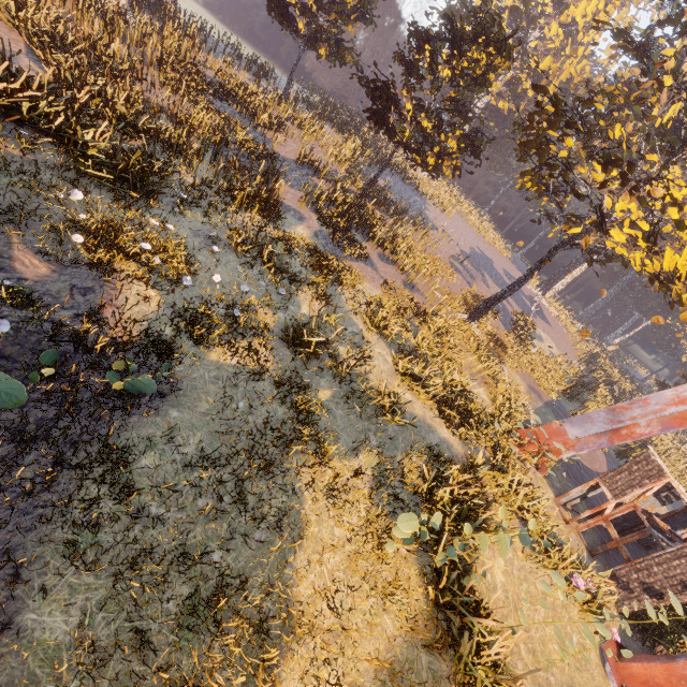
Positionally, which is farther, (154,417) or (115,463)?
(154,417)

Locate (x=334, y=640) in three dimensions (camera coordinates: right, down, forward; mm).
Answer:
(-166, 5414, 6266)

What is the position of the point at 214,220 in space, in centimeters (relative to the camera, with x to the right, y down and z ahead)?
(-483, -459, 1284)

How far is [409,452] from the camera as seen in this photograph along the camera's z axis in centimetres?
1033

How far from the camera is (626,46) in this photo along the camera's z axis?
14789mm

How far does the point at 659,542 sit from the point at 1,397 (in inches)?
711

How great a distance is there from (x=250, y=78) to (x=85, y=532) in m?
34.4

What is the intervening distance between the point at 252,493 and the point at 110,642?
9.25ft

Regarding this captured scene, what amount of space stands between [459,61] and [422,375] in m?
16.9

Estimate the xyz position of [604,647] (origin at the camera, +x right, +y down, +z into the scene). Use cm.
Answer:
(747, 870, 982)

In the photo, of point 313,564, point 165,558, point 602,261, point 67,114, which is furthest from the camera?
point 602,261

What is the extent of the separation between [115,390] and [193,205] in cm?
845

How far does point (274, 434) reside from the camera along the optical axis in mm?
8336

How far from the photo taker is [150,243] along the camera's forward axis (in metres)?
9.58

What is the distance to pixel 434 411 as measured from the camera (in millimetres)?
12609

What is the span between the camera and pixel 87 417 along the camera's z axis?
21.0ft

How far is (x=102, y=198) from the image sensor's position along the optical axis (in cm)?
957

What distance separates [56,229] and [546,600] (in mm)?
16312

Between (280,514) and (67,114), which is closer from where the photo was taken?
(280,514)

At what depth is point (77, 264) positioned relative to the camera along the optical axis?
8.07 meters

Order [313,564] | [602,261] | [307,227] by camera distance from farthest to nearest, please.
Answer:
[602,261] → [307,227] → [313,564]

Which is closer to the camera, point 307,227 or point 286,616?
point 286,616

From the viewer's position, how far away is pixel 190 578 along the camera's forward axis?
229 inches
